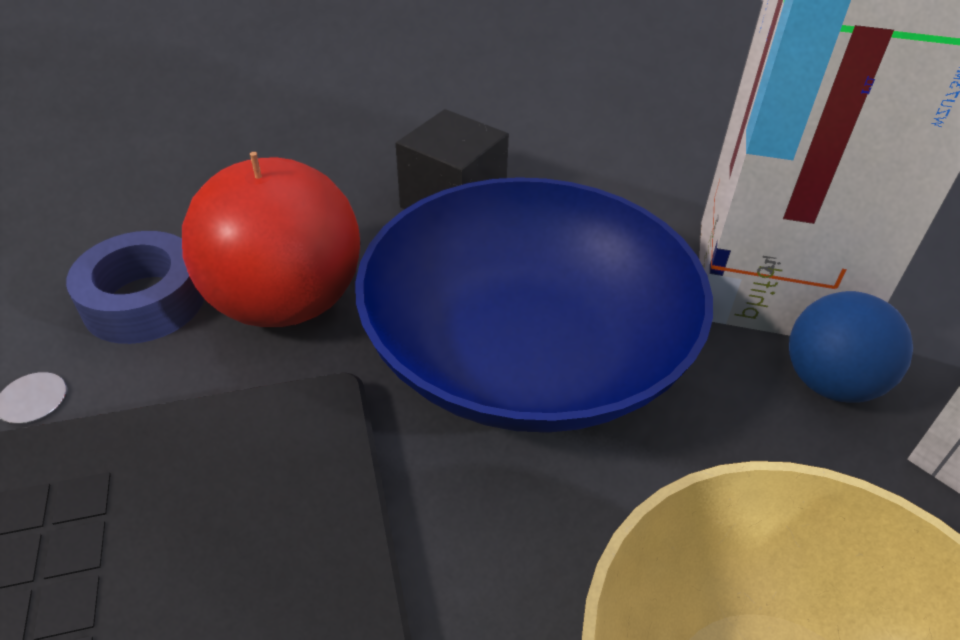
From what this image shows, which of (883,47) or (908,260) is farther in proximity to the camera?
(908,260)

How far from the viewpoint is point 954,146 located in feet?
0.827

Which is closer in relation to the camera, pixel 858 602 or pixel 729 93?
pixel 858 602

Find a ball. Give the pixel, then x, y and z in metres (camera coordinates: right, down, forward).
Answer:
[850,346], at (0.133, 0.010, 0.272)

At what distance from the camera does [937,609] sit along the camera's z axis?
8.39 inches

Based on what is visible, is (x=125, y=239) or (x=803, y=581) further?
(x=125, y=239)

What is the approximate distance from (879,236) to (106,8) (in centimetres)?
53.3

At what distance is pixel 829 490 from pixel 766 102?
0.422 ft

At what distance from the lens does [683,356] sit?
278 millimetres

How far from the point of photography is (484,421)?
0.254 meters

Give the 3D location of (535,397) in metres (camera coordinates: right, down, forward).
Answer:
(0.022, 0.030, 0.294)

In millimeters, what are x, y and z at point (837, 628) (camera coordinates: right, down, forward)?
(107, 93, 228)

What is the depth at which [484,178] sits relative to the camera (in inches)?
14.33

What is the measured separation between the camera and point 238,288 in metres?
0.284

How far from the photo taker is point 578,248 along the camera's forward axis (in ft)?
1.126

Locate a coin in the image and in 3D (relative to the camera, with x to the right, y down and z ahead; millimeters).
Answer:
(32,398), at (-172, 30, 292)

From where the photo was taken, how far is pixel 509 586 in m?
0.244

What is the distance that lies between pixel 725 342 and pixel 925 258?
0.405 feet

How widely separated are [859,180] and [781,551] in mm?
132
